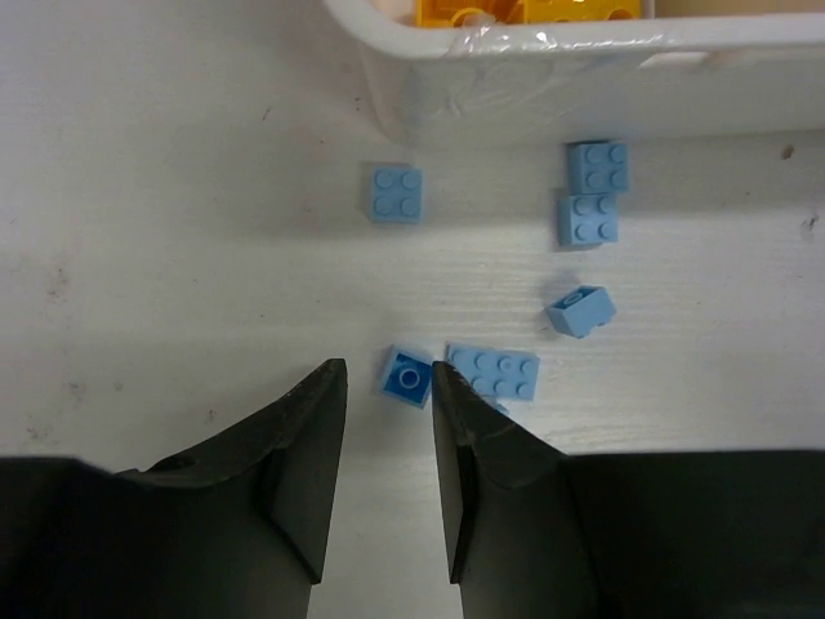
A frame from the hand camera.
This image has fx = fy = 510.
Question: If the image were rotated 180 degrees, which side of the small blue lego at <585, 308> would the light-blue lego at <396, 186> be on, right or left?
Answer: right

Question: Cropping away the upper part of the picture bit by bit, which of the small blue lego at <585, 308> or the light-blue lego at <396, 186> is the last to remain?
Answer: the small blue lego

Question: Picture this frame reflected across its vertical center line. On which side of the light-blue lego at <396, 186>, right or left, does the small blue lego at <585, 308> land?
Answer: left

